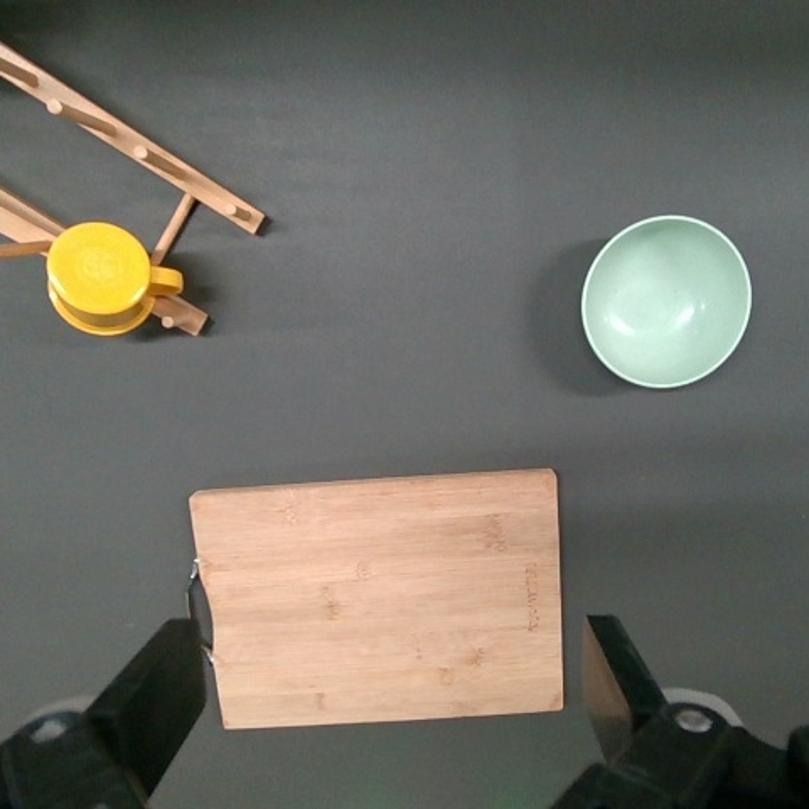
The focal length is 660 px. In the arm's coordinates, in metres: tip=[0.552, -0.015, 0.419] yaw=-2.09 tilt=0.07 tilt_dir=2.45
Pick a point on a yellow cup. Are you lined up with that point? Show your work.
Yellow cup: at (103, 285)
Where the gripper would land: (430, 406)
Error right in the image ≈ -0.228 m
Error up in the image ≈ 0.107 m
Image right, in the arm's axes = (cos(yaw), sin(yaw)) = (cos(-2.09), sin(-2.09)) = (-0.496, -0.868)
Image up, in the arm's axes = (-sin(yaw), cos(yaw)) = (0.868, -0.496)
Move = error right × image right + error up × image up = -0.228 × (-0.496, -0.868) + 0.107 × (0.868, -0.496) = (0.206, 0.145) m
Target = tip + move = (0.552, -0.015) + (0.206, 0.145) = (0.758, 0.130) m
Distance to move = √(0.206² + 0.145²) = 0.252 m
Lined up (within 0.02 m)? 0.252 ≥ 0.02, so no
